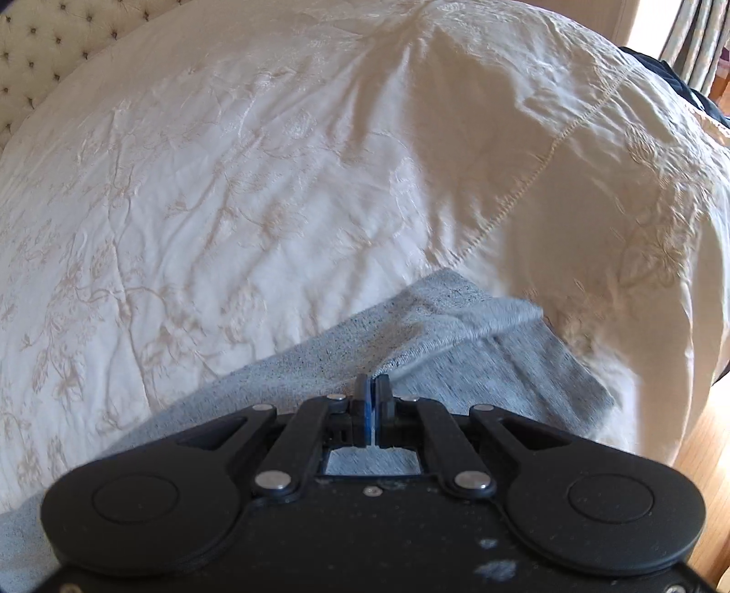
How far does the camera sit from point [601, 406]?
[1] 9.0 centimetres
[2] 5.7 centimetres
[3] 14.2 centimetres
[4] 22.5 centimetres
4
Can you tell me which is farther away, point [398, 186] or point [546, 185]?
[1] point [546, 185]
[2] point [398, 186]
2
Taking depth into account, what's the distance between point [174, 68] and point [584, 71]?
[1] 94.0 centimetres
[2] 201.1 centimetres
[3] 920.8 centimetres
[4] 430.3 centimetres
1
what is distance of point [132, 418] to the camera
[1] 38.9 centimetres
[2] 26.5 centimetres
2
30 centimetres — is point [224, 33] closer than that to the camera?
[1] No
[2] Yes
1
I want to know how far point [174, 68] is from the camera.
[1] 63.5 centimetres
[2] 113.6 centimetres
1
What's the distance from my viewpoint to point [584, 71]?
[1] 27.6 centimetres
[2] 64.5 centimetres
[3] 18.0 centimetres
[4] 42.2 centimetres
1
